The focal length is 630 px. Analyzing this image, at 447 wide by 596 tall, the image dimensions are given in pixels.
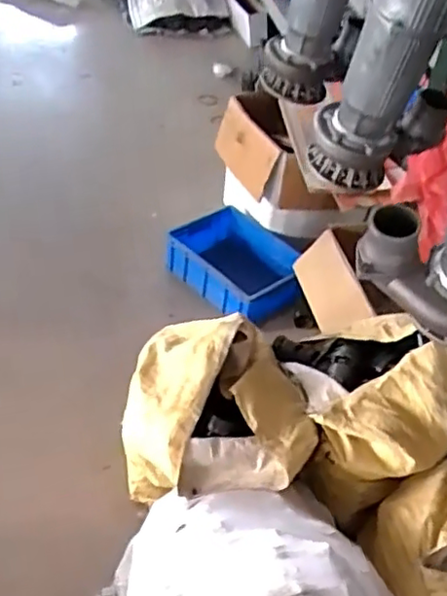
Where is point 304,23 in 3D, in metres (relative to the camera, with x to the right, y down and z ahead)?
(0.181, -0.614, 1.429)

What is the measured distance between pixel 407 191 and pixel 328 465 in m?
0.846

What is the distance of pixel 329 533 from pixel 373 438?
23.4cm

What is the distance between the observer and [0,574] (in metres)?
1.324

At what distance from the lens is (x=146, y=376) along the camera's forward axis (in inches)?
47.68

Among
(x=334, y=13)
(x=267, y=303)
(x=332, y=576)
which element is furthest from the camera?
(x=267, y=303)

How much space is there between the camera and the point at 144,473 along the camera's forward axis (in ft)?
4.538

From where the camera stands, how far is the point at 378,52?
1.063 meters

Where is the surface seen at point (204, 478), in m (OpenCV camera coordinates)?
(-0.036, 0.335, 1.159)

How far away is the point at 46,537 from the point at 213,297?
90.7cm

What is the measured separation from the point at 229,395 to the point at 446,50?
1.030m

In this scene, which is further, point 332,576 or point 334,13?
point 334,13

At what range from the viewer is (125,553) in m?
1.305

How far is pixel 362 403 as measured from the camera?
1.176 meters

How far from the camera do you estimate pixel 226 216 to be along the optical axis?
220.5cm

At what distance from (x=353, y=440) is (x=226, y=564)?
383 mm

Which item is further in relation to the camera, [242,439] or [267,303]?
[267,303]

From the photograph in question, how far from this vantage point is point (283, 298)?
75.91 inches

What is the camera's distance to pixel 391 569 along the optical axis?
113.6 centimetres

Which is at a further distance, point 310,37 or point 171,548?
point 310,37

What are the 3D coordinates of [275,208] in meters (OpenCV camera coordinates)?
(0.170, -0.294, 2.088)

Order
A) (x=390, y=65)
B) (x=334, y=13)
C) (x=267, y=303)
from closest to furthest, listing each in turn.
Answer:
(x=390, y=65), (x=334, y=13), (x=267, y=303)

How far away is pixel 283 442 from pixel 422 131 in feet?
2.116
